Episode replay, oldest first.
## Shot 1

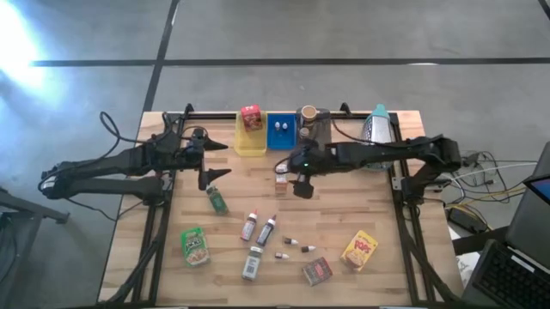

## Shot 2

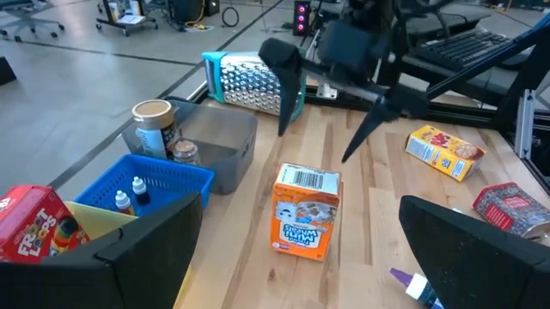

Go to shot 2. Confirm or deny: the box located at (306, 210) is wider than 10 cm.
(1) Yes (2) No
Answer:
2
